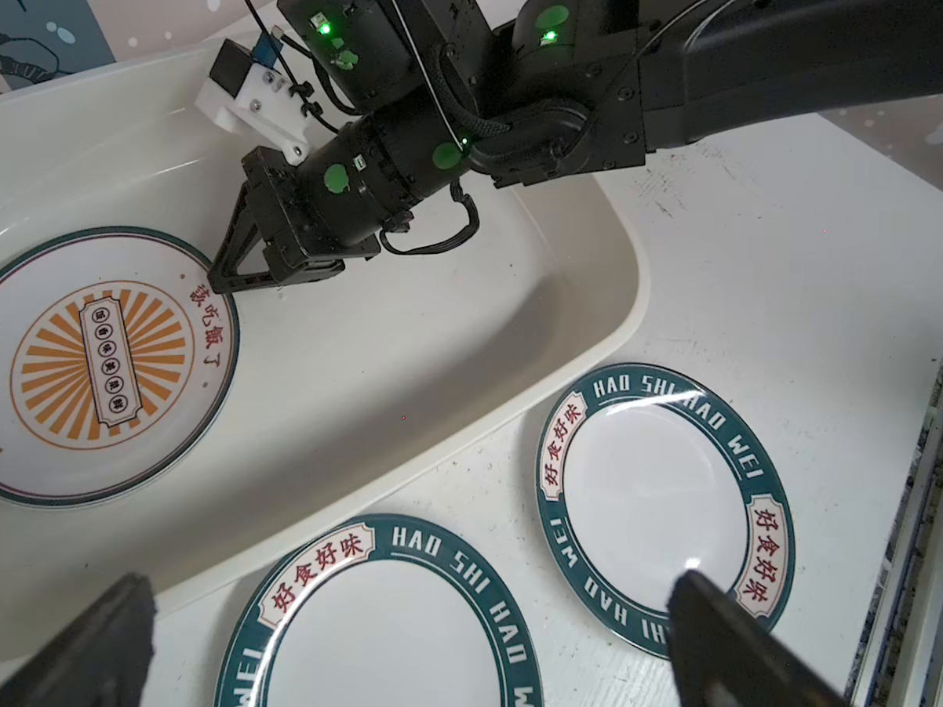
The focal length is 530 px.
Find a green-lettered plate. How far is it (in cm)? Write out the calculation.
Pixel: (376, 666)
Opposite edges: (229, 644), (532, 644)
Span in the image = 532 - 229 = 303 px
True span ≈ 17.4 cm
Distance = focal length * true span / span in the image = 530 * 17.4 / 303 = 30.4 cm
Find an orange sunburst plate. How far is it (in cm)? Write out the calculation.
Pixel: (84, 364)
Opposite edges: (14, 259), (153, 475)
Span in the image = sqrt((153 - 14)^2 + (475 - 259)^2) = 257 px
True span ≈ 17.5 cm
Distance = focal length * true span / span in the image = 530 * 17.5 / 257 = 36.1 cm
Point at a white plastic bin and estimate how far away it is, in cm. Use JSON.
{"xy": [394, 357], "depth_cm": 39.7}
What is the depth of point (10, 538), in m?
0.31
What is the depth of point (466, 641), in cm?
31.7
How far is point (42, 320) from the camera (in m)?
0.36
